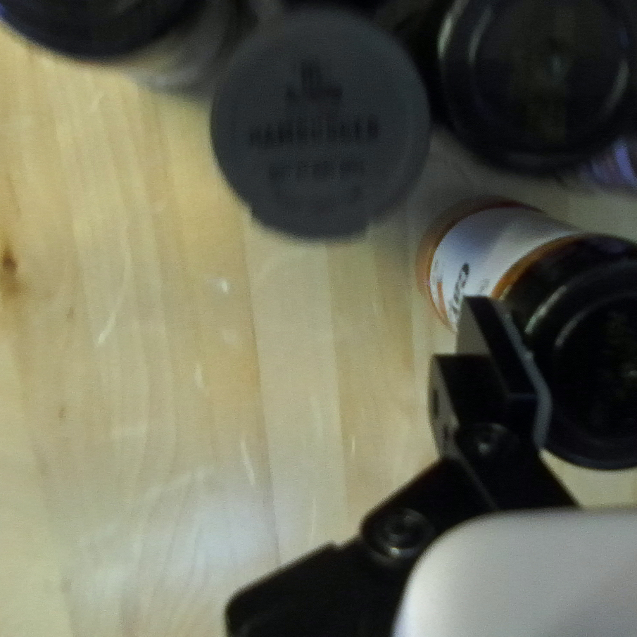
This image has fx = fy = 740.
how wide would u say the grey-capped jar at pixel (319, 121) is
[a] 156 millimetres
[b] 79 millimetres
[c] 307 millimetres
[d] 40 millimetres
[d] 40 millimetres

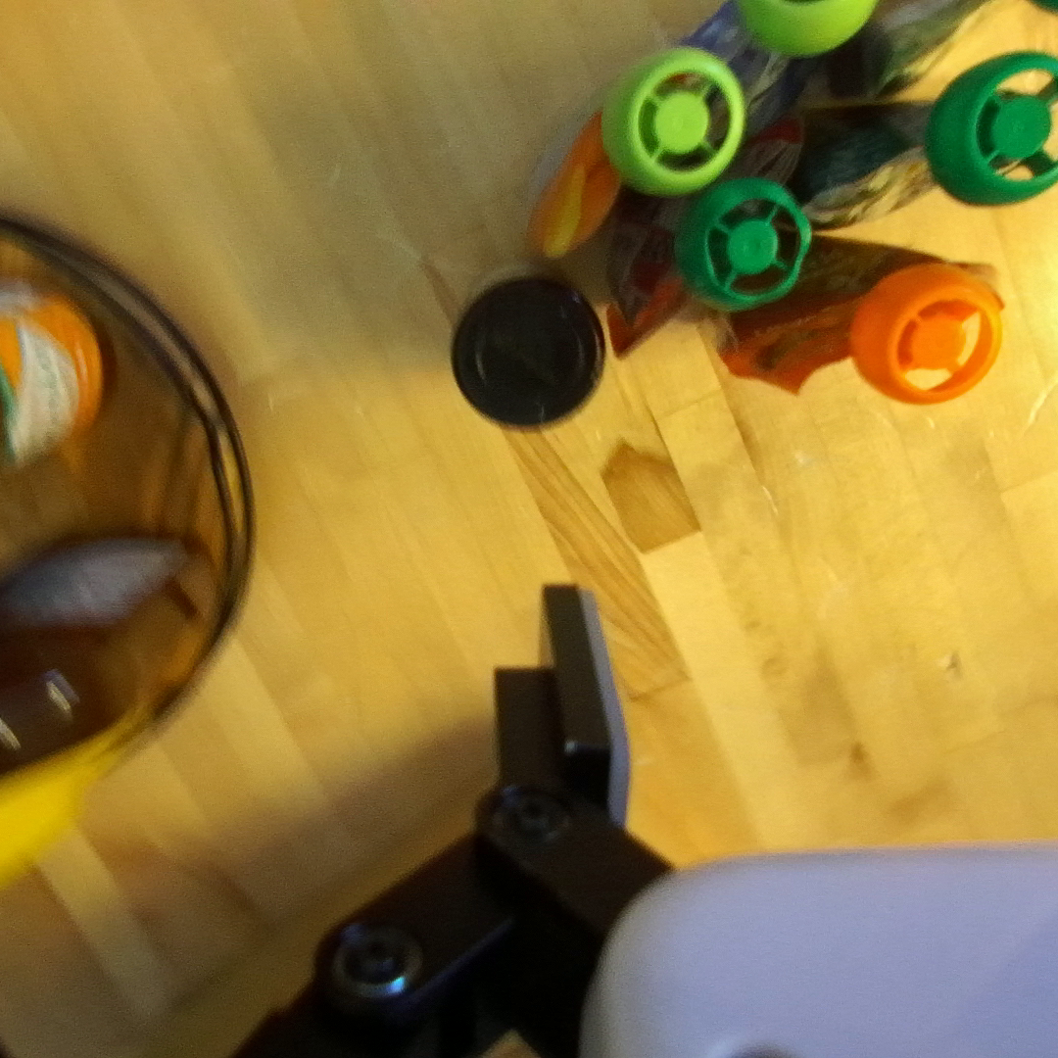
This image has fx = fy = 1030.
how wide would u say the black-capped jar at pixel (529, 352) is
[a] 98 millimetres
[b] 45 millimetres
[b] 45 millimetres

